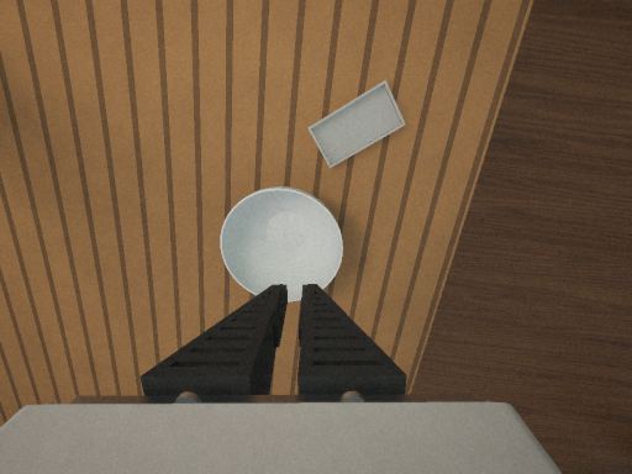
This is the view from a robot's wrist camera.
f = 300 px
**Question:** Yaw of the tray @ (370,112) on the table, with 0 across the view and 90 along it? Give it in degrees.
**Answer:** 30 degrees

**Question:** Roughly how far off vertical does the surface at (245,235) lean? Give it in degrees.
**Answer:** 45 degrees

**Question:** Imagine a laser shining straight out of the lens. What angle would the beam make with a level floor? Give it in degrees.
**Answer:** 69 degrees

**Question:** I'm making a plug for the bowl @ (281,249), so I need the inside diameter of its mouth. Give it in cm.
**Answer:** 14 cm

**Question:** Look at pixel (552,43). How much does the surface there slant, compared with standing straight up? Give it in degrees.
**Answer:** 90 degrees

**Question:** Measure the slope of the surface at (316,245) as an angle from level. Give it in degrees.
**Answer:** 35 degrees

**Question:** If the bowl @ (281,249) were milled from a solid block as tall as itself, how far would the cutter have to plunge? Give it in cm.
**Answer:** 6 cm

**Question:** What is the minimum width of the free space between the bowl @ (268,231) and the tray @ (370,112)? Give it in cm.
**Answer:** 4 cm

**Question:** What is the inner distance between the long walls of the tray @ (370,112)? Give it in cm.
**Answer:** 5 cm

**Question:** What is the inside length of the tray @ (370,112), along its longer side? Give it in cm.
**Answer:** 9 cm

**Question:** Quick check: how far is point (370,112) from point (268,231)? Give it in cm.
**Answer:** 20 cm

